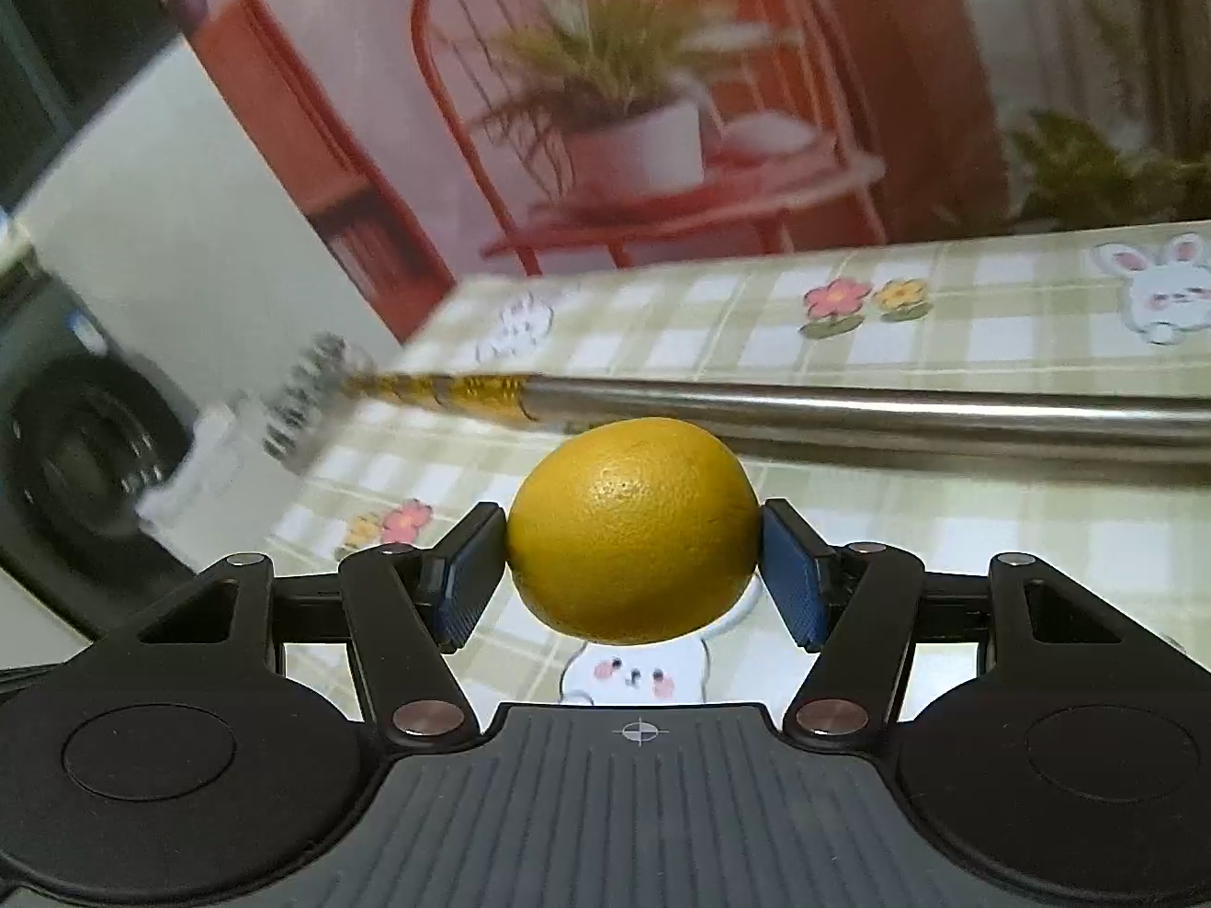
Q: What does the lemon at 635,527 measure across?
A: About 1.8in.
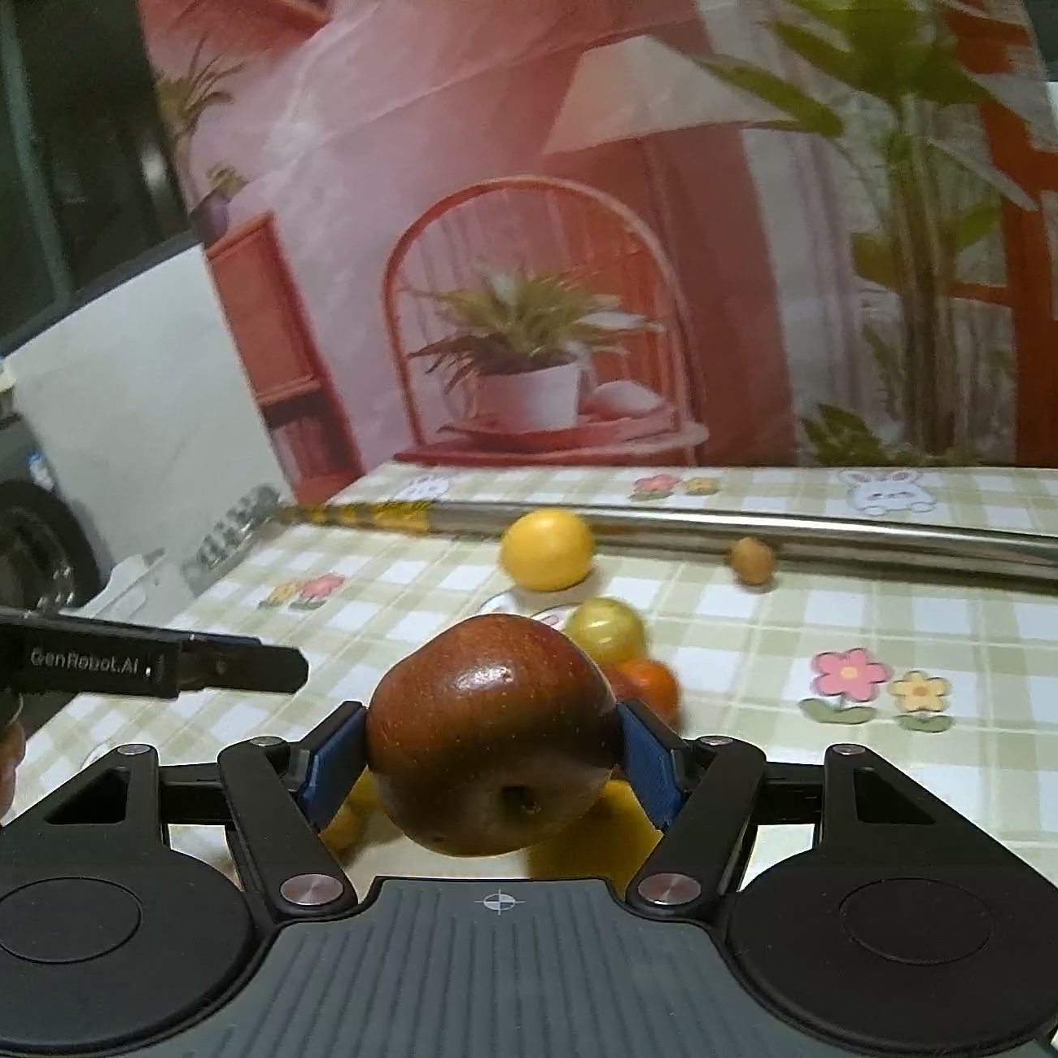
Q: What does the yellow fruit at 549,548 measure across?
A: About 2.4in.
